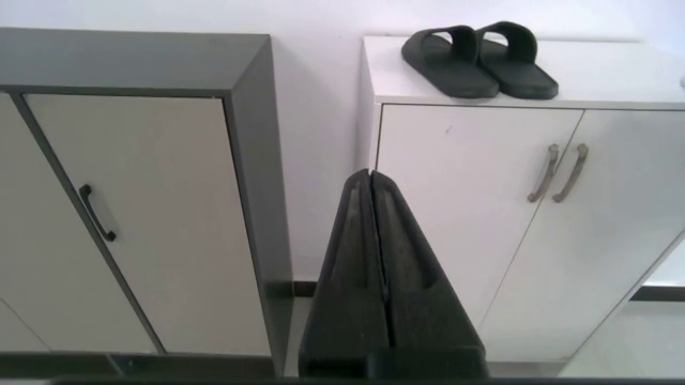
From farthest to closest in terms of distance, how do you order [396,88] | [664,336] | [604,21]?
[664,336]
[604,21]
[396,88]

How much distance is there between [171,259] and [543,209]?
66.0 centimetres

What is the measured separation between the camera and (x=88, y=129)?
0.480m

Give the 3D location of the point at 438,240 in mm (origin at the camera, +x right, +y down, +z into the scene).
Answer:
(171, 76, 621)

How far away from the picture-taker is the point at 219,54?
578mm

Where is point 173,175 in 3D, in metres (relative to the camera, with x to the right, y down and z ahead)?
(-0.255, -0.033, 0.530)

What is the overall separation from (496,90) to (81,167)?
1.974 feet

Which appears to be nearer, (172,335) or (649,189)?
(649,189)

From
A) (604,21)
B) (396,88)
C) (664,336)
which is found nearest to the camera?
(396,88)

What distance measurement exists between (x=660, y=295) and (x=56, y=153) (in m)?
1.501

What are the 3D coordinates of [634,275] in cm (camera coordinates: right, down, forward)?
(57.1, 15.3, 67.5)

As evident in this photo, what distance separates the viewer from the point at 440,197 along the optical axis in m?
0.560

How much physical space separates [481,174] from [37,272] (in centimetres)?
80.8

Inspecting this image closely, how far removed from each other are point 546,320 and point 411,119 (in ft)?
1.938

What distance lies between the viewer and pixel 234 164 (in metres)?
0.526

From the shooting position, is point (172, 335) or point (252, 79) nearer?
point (252, 79)

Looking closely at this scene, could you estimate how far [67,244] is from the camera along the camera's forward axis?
60.6cm

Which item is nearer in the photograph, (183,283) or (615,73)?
(615,73)

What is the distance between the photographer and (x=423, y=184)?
544 mm

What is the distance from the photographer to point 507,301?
2.419ft

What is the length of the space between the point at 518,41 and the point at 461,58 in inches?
3.97

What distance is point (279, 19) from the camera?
693mm

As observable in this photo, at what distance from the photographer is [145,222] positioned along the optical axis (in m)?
0.587
